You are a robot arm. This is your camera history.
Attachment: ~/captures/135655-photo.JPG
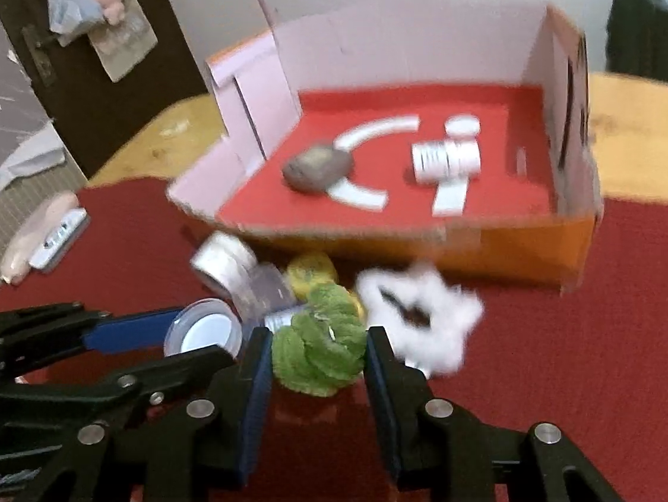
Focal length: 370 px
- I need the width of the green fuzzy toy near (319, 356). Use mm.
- 30 mm
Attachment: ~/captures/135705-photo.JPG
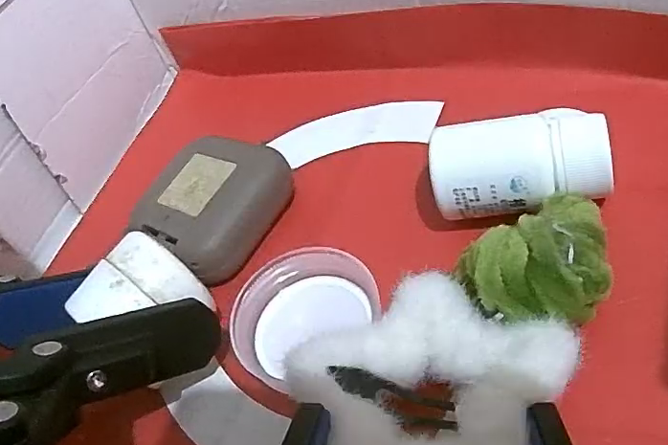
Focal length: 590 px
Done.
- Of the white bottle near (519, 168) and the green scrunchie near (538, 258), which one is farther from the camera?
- the white bottle
